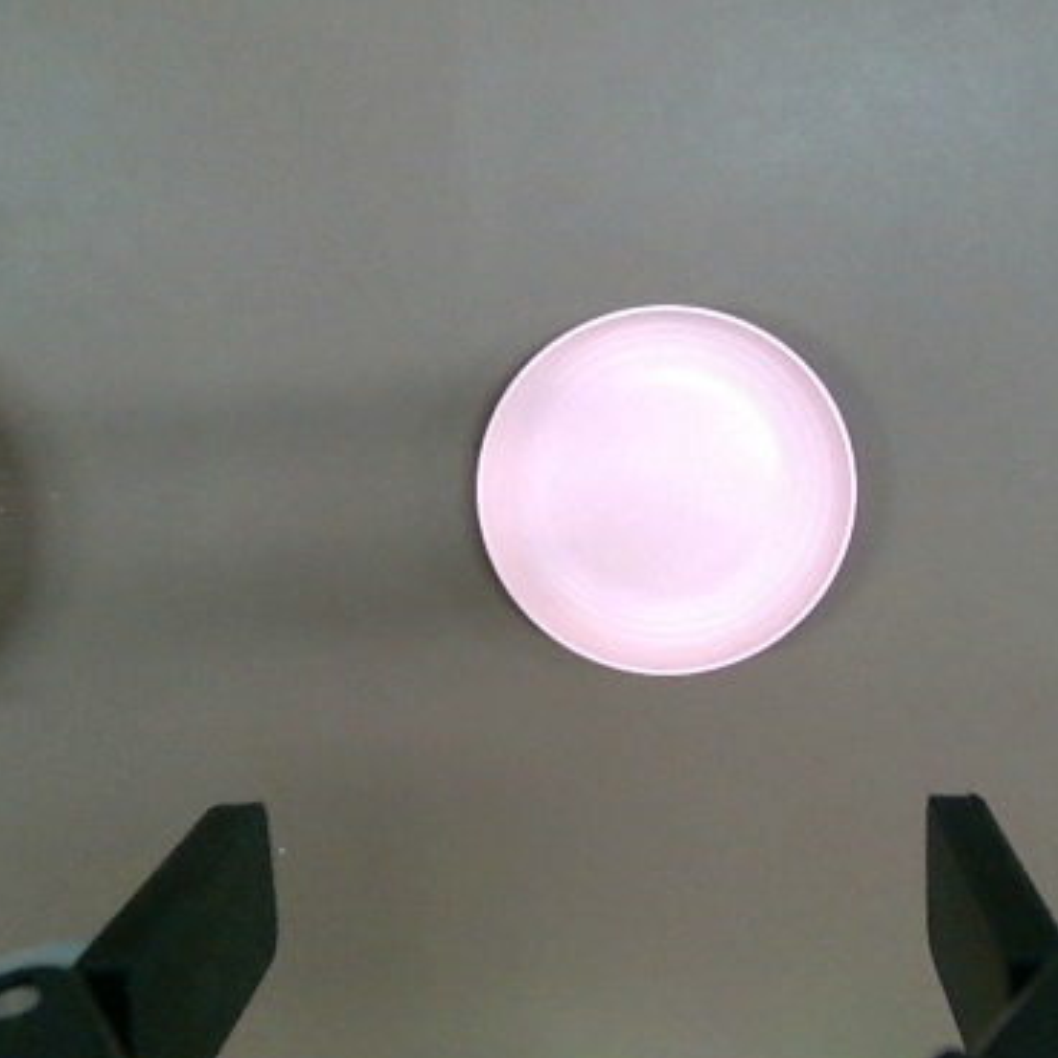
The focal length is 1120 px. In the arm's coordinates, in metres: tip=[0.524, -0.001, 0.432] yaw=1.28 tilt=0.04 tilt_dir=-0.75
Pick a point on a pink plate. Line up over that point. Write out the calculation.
Pink plate: at (668, 490)
Going straight down, the gripper lands at: (661, 403)
Offset right in the picture ~ 0.003 m
Offset up in the picture ~ -0.047 m
Picture right, in the arm's axes = (cos(yaw), sin(yaw)) = (cos(1.28), sin(1.28)) = (0.287, 0.958)
Picture up, in the arm's axes = (-sin(yaw), cos(yaw)) = (-0.958, 0.287)
Move = offset right * picture right + offset up * picture up = 0.003 * (0.287, 0.958) + (-0.047) * (-0.958, 0.287) = (0.046, -0.011) m
Target = tip + move = (0.524, -0.001) + (0.046, -0.011) = (0.570, -0.012) m
Distance to move = sqrt(0.046**2 + (-0.011)**2) = 0.047 m
Lined up before moving (within 0.02 m)? 0.047 >= 0.02, so no
